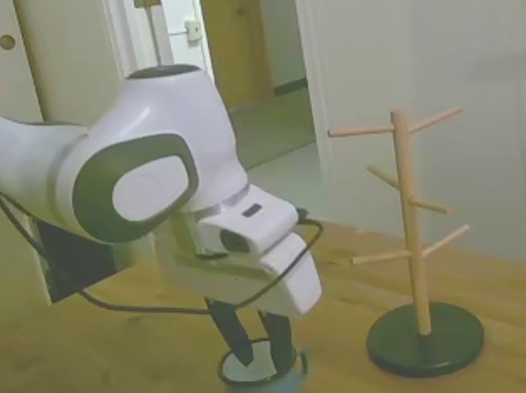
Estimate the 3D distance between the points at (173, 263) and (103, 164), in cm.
21.9
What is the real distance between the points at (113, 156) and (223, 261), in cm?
18.3
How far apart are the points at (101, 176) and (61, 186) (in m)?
0.041
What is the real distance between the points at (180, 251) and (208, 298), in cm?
6.3
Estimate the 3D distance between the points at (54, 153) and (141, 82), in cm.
9.5
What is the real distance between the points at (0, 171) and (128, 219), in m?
0.141
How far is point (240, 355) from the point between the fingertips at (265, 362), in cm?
2.9
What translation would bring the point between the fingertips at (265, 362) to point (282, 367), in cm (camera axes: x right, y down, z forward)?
2.2, -0.4, -2.8
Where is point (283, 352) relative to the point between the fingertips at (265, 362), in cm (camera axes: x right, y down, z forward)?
2.4, -2.1, -3.0
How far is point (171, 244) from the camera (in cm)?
69.7
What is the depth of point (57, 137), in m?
0.586
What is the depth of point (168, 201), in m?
0.558
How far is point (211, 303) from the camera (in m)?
0.716
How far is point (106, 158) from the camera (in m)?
0.528
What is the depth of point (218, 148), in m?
0.607
